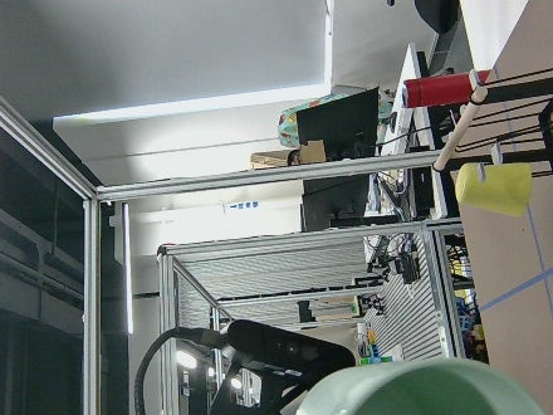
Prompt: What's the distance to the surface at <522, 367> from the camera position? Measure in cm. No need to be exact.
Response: Around 112cm.

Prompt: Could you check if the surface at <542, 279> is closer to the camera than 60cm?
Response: No

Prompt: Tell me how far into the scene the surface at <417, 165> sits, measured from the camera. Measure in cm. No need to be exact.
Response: Close to 148cm.

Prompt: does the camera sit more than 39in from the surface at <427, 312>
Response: Yes

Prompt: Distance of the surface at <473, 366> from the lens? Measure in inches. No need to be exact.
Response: Estimated at 7in.

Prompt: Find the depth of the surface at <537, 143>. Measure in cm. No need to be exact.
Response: Estimated at 96cm.

